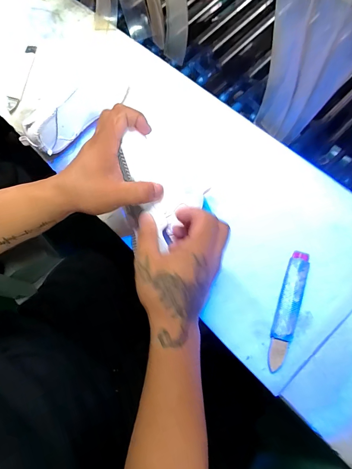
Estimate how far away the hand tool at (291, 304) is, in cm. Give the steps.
Edges: (302, 252), (271, 373)
True span across the line of sight ≈ 16.7 cm
Apparent span = sqrt((302 - 271)^2 + (373 - 252)^2) = 125 px
Focal length ≈ 270 px
Depth = focal length * true span / apparent span = 270 * 16.7 / 125 = 36.1 cm
